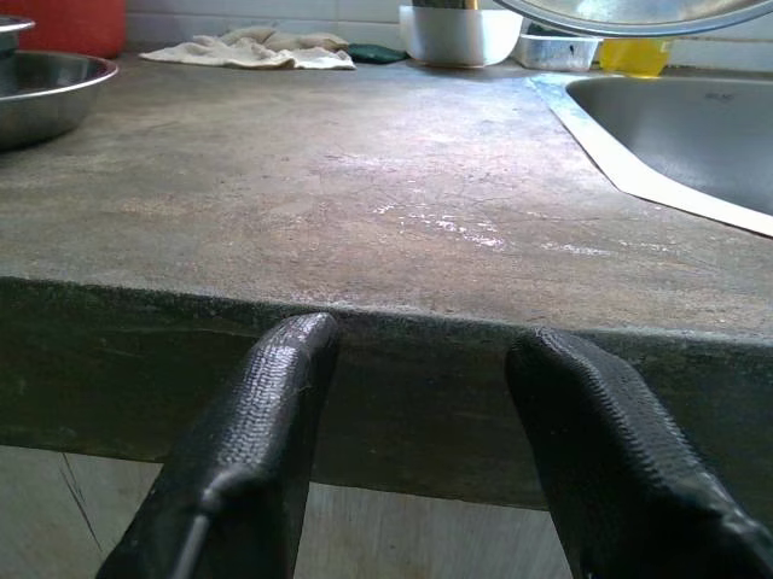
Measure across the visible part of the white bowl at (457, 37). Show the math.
Physical span ≈ 12.2 cm
Opposite edges: (402, 35), (516, 40)
Span in the image = √((516 - 402)² + (40 - 35)²) = 114 px
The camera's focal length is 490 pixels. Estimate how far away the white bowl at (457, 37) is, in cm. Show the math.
Depth = focal length × physical span / span in the image = 490 × 12.2 / 114 = 52.4 cm
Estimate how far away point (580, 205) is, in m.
0.199
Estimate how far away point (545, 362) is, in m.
0.091
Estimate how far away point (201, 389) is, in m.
0.152
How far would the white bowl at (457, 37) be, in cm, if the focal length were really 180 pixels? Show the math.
Depth = focal length × physical span / span in the image = 180 × 12.2 / 114 = 19.3 cm
